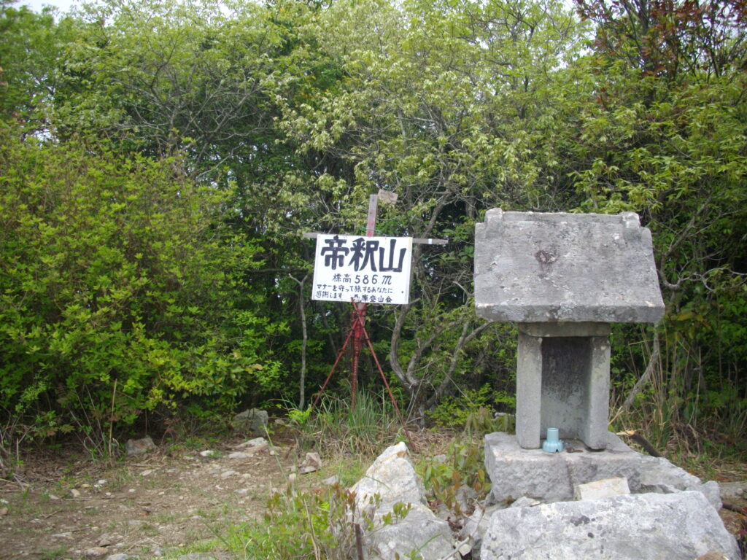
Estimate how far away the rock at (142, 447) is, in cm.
470.9
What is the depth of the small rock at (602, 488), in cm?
295.8
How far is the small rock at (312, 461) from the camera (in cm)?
438.9
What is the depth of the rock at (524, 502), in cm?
294.2
